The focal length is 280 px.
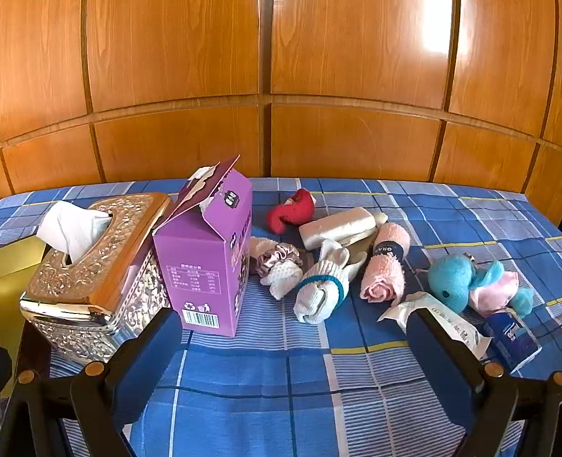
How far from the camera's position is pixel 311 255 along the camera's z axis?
364 mm

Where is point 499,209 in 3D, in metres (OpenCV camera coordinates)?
(0.479, -0.042, 0.478)

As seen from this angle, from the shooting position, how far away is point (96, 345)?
6.55 inches

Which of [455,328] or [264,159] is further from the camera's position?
[264,159]

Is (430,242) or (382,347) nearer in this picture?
(382,347)

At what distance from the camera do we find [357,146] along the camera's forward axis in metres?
0.542

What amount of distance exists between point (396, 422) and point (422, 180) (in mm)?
548

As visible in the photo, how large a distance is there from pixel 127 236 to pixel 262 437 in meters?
0.195

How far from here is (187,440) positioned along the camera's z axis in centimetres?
16.4

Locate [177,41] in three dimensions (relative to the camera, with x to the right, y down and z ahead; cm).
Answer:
(-19.3, -34.2, 40.5)

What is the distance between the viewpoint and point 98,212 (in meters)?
0.229

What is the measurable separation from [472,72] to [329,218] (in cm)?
48.3

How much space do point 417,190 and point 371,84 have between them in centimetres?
23.3

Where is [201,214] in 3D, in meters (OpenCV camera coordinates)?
(-0.054, -0.010, 0.187)

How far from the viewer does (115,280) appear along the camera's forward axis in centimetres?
17.7

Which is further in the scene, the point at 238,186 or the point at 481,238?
the point at 481,238

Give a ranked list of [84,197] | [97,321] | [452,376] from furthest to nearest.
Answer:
[84,197], [97,321], [452,376]

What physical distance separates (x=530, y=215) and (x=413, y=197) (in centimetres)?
33.3

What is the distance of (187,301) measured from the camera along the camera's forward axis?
232mm

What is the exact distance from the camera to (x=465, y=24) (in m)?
0.371

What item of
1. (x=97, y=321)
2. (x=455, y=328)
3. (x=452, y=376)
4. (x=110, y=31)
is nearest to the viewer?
(x=452, y=376)

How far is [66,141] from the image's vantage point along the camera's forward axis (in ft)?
1.603

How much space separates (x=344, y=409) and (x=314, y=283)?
124mm
